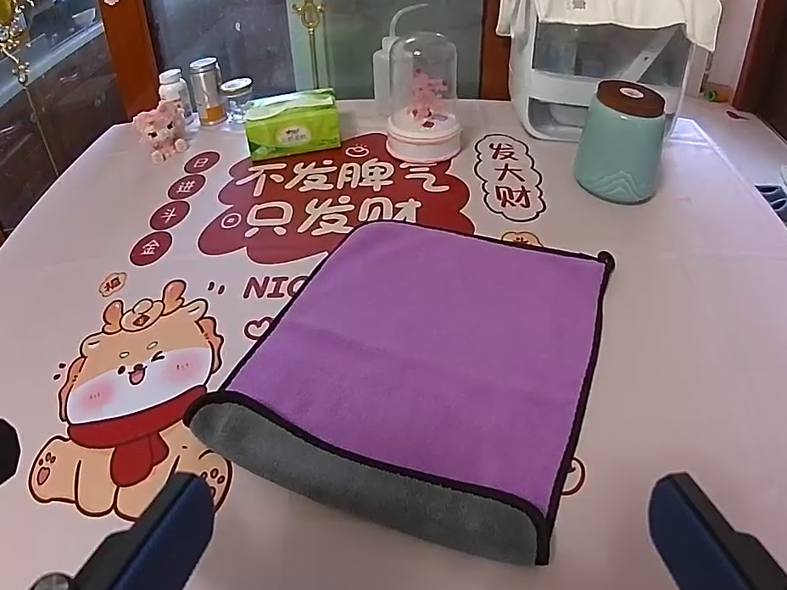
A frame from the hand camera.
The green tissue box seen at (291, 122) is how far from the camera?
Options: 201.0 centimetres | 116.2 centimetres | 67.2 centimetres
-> 67.2 centimetres
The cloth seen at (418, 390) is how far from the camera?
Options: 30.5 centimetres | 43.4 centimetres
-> 43.4 centimetres
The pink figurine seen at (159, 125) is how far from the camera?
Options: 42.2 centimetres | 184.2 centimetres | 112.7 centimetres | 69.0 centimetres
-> 69.0 centimetres
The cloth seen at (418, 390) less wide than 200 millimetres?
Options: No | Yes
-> No
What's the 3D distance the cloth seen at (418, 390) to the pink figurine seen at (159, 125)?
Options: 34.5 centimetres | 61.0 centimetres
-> 61.0 centimetres
